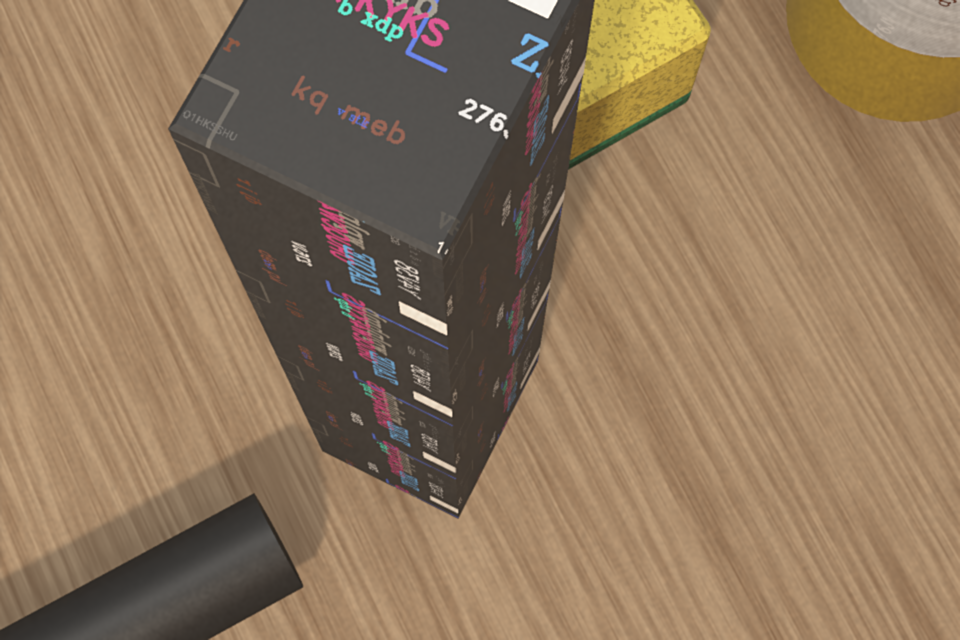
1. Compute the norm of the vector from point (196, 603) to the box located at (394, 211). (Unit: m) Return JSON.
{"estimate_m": 0.195}
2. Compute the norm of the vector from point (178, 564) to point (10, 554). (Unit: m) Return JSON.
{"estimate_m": 0.051}
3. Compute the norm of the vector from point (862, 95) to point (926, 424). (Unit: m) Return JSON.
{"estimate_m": 0.084}
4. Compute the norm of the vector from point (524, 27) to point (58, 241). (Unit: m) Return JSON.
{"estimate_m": 0.241}
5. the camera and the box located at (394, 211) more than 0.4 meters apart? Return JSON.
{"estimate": false}
